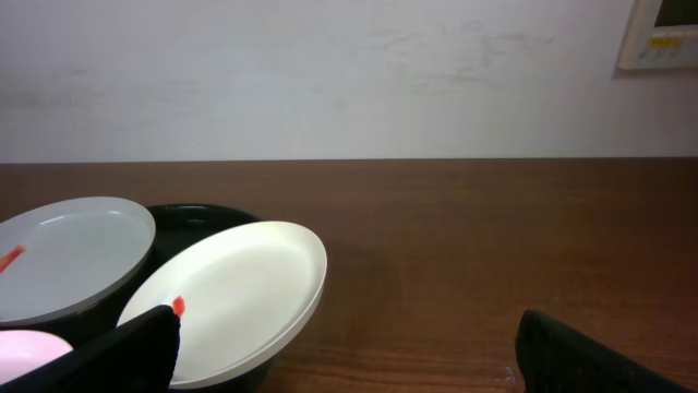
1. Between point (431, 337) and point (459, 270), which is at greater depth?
Point (459, 270)
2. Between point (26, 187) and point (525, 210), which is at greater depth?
Point (26, 187)
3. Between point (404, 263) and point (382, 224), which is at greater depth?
Point (382, 224)
